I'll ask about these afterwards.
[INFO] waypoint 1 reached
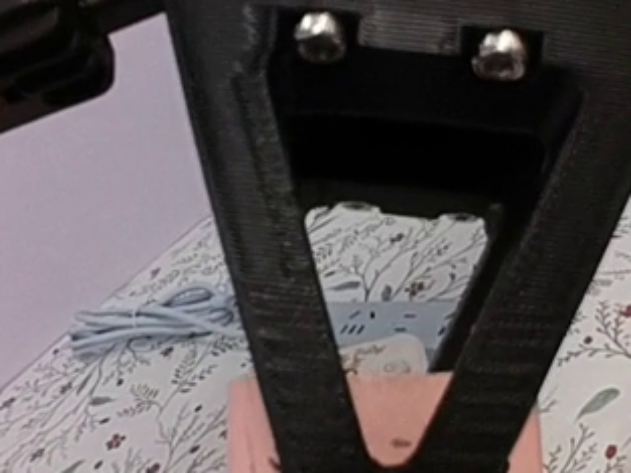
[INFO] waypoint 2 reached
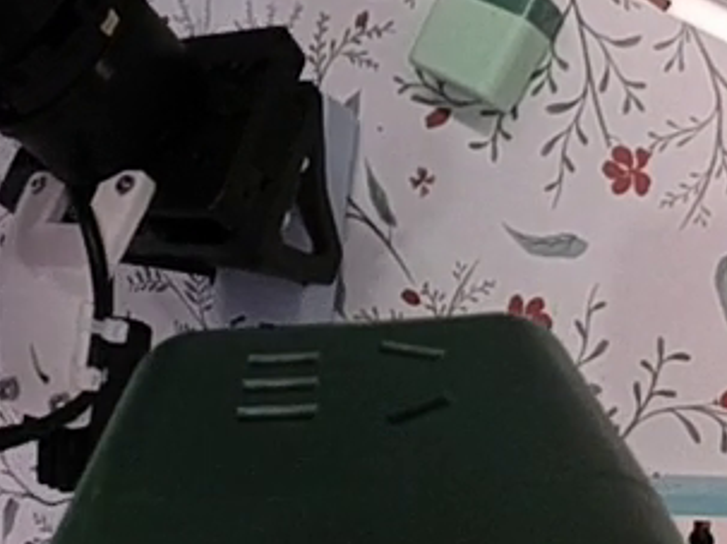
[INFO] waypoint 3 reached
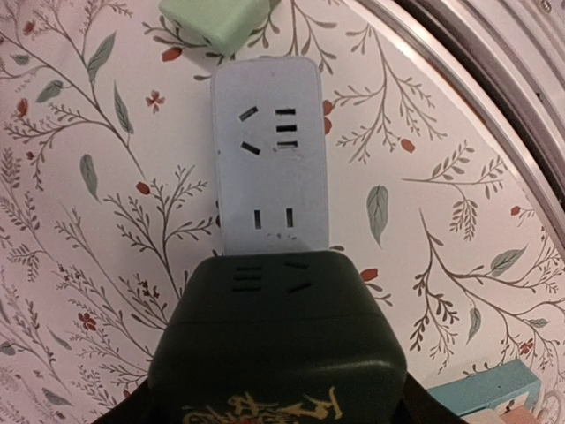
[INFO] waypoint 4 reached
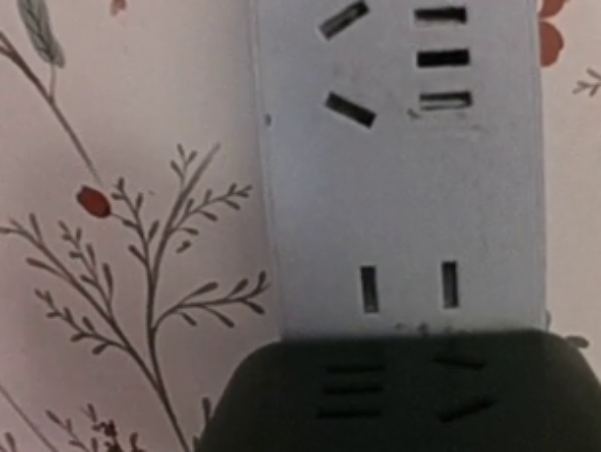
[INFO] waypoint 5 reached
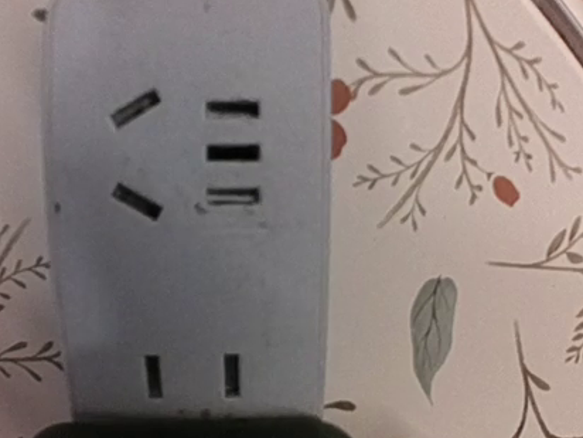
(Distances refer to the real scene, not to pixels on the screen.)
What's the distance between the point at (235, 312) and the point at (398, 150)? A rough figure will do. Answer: It comes to 5 cm.
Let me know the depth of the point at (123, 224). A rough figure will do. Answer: Roughly 7 cm.
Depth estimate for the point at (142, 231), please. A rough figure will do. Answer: I'd say 7 cm.
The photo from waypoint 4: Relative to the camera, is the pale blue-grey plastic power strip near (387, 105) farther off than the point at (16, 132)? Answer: no
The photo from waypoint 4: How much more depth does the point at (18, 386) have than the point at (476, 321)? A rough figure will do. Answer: 5 cm farther.
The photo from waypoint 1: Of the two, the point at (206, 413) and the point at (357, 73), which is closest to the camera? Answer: The point at (357, 73) is nearer.
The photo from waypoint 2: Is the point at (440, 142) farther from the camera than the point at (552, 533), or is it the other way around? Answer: The point at (440, 142), I'd say.
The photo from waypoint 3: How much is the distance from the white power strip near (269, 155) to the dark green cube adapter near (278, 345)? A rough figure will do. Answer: Just about 8 cm.
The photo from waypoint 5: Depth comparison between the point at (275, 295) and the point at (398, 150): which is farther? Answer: The point at (398, 150), I'd say.
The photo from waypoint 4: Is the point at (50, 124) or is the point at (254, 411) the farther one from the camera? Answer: The point at (50, 124), by depth.
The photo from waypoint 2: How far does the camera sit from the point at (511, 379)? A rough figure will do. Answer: About 9 cm from the camera.
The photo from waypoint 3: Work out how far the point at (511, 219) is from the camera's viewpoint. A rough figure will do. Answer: It's 15 cm away.
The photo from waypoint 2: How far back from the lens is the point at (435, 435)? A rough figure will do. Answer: I'd say 8 cm.
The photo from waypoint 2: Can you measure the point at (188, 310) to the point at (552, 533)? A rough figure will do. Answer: ~32 cm
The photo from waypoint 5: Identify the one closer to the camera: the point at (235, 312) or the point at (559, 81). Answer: The point at (235, 312) sits closer.
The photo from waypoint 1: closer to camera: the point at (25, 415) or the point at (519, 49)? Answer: That would be the point at (519, 49).
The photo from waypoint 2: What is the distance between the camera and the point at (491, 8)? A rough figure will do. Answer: The point at (491, 8) sits about 28 cm away.
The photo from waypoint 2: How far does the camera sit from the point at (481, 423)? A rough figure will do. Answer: Depth: 8 cm.
